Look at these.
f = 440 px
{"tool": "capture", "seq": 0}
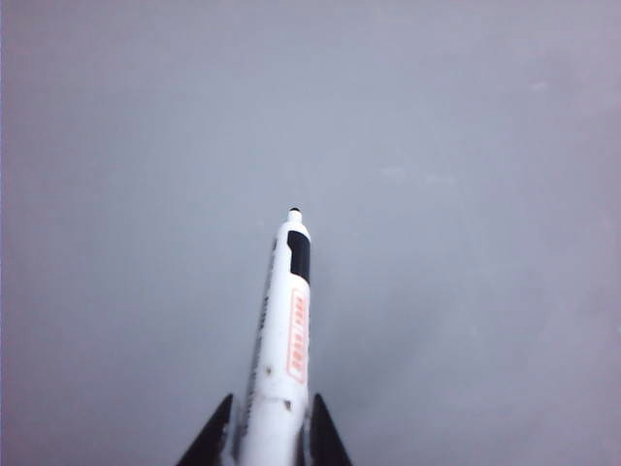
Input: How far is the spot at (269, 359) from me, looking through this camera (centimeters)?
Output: 11.0cm
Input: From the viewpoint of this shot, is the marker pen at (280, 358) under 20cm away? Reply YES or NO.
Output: YES
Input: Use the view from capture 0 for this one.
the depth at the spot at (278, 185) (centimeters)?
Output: 26.3cm
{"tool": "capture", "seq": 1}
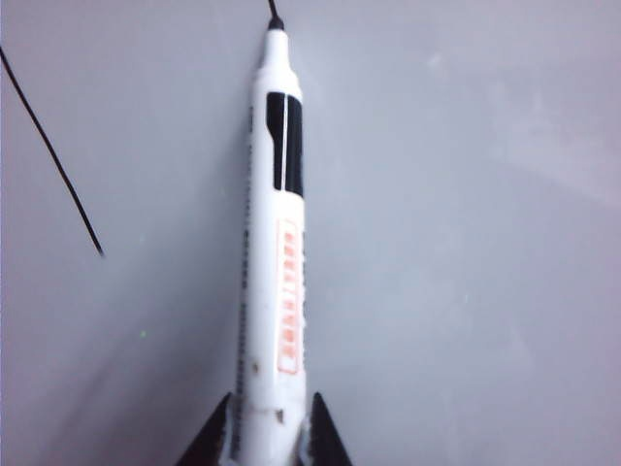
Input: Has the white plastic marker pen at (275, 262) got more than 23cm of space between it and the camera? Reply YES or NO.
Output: NO
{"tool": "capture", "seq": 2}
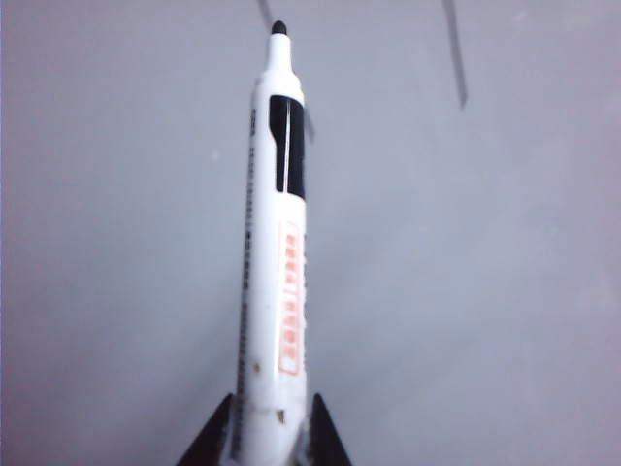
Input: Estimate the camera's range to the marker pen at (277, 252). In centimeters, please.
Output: 9.4cm
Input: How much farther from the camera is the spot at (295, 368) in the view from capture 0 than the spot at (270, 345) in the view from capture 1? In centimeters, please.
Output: 2.0cm
